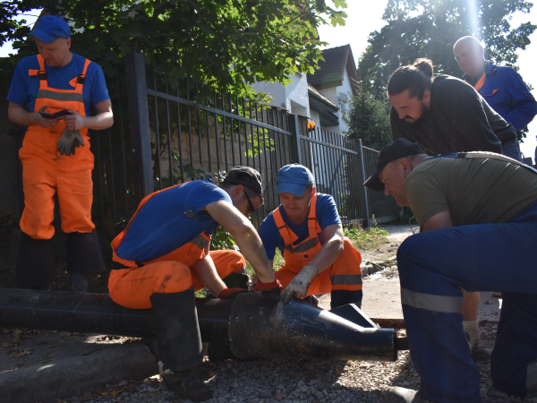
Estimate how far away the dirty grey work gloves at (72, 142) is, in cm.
268.0
